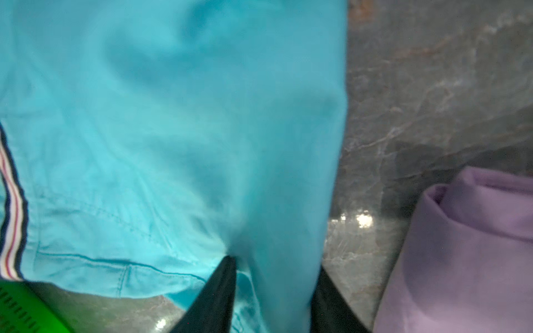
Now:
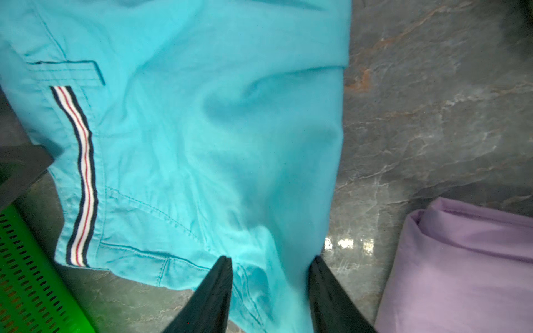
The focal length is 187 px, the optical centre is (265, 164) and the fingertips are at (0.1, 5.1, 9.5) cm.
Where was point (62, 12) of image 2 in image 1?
out of view
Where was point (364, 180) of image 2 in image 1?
[365, 150]
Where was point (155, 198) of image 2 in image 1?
[98, 197]
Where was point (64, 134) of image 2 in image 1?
out of view
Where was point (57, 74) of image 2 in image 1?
out of view
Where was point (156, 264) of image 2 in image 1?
[113, 274]
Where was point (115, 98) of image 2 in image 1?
[10, 60]
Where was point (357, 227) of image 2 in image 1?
[354, 211]
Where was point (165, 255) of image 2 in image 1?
[123, 263]
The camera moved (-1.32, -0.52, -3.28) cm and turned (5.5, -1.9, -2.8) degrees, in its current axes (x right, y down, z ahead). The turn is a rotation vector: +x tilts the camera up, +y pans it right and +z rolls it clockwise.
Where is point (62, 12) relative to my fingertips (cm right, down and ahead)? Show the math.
In image 1: out of view, so can't triangulate
Estimated depth ≈ 13.5 cm
Right of the camera ≈ -14.7 cm
Down from the camera ≈ -10.2 cm
Offset = (right, down, depth) − fingertips = (-14.7, -10.2, 13.5) − (0.1, 5.1, 9.5) = (-14.8, -15.3, 4.0) cm
Between the fingers? no
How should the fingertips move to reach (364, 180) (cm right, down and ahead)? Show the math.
In image 1: (365, 150)
Lens distortion: small
Corrected for the turn = (365, 150) rotated by (-5.5, 1.9, 2.8) degrees = (373, 173)
Shift in x = 373 − 364 = 9 px, too small to triangulate
Estimated depth ≈ 12.8 cm
Right of the camera = (x − centre x) × depth ÷ focal length = (364 − 265) × 12.8 ÷ 187 = 6.8 cm
Down from the camera = (y − centre y) × depth ÷ focal length = (180 − 164) × 12.8 ÷ 187 = 1.1 cm
Offset = (right, down, depth) − fingertips = (6.8, 1.1, 12.8) − (0.1, 5.1, 9.5) = (6.7, -4.0, 3.3) cm
Between the fingers? no
